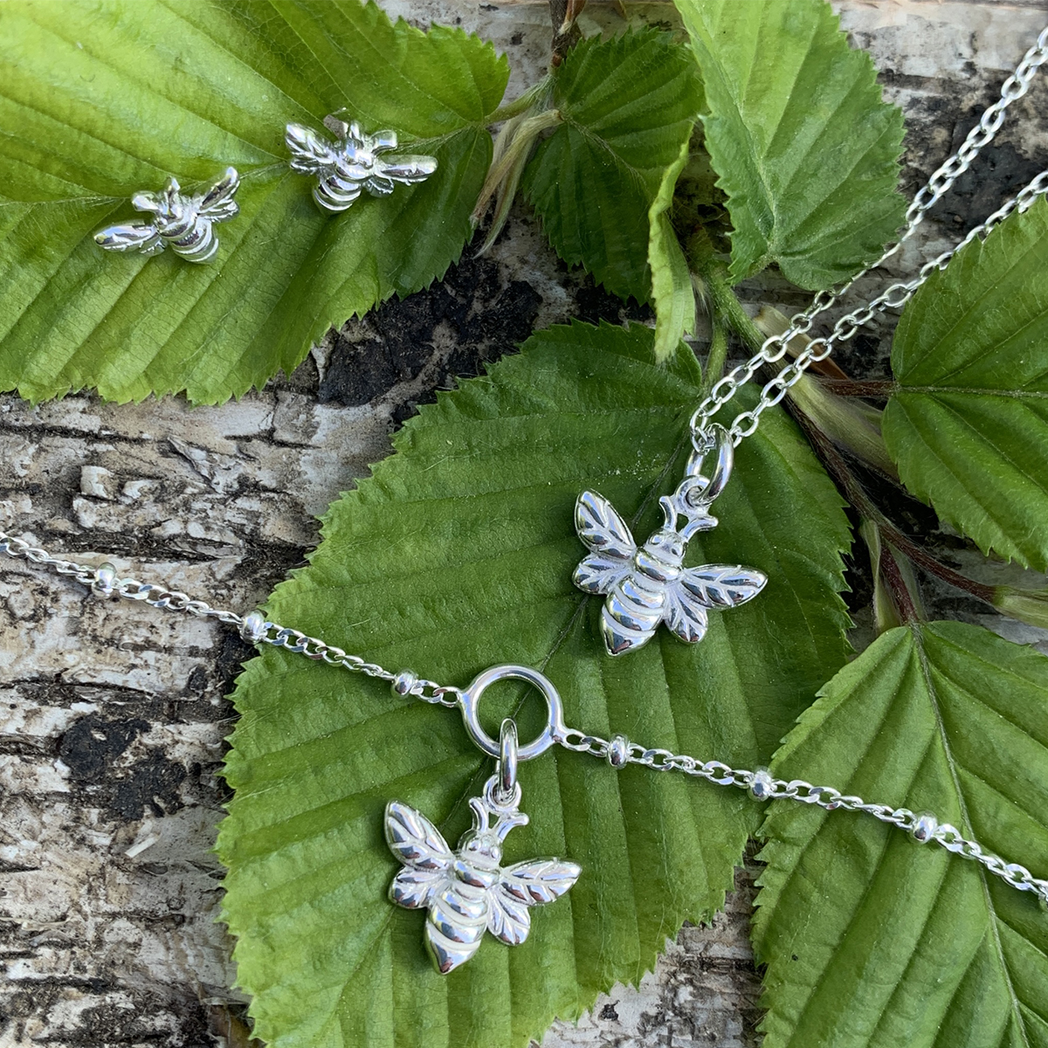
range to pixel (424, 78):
10.8 cm
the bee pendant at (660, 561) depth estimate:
10.6 cm
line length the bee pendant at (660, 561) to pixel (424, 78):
4.0 cm
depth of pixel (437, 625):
10.8 cm
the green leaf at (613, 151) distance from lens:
10.8 cm
